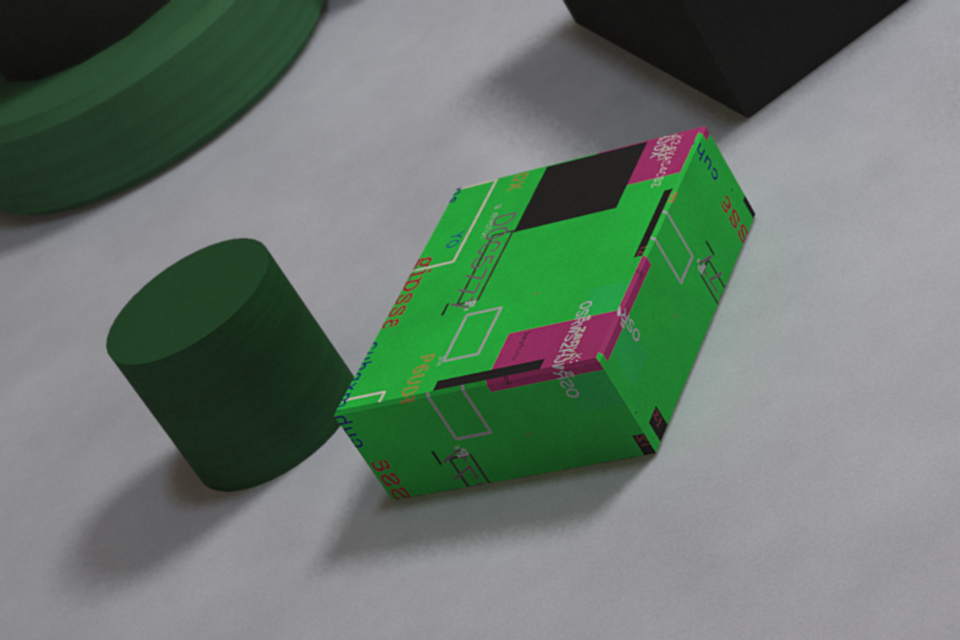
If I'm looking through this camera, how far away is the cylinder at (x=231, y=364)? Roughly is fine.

Looks like 665 mm.

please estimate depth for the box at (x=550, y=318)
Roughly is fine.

It's roughly 616 mm from the lens.

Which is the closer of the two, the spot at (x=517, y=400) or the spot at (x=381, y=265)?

That's the spot at (x=517, y=400).

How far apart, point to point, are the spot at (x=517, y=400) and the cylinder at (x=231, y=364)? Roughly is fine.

89 mm or so.

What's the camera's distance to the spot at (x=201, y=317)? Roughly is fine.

The camera is 670 mm from the spot at (x=201, y=317).

